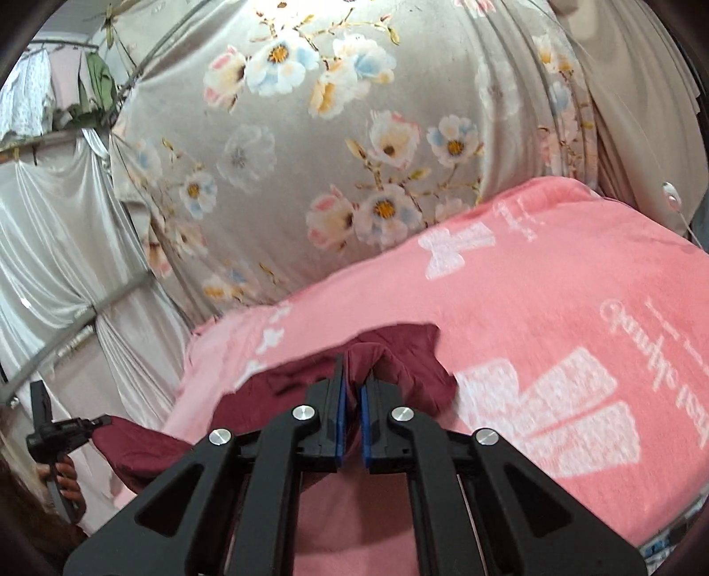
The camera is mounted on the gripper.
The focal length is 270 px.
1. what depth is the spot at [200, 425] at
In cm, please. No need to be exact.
58 cm
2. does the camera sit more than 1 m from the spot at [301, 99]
no
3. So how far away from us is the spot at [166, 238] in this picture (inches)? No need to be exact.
34 in
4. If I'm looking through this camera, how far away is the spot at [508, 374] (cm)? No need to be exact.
32 cm
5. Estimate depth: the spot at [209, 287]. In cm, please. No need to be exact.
100 cm
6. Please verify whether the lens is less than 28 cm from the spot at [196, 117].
no
